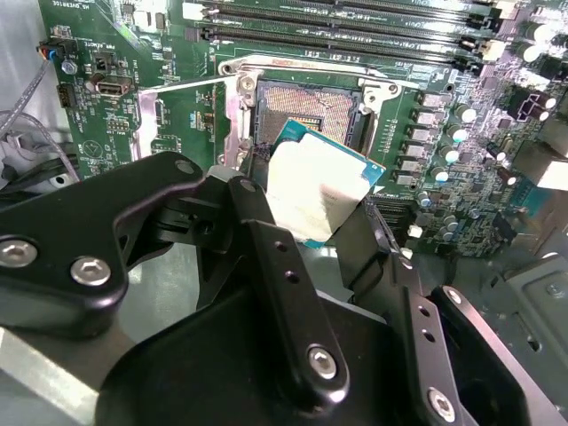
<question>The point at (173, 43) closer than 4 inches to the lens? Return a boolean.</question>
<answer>false</answer>
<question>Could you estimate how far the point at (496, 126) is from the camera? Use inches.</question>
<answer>Roughly 8.3 inches.</answer>
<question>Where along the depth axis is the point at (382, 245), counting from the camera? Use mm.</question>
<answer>Its depth is about 132 millimeters.</answer>
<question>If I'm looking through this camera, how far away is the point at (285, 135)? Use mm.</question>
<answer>It's 142 millimeters away.</answer>
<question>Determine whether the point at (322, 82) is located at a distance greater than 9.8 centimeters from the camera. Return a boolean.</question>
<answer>true</answer>
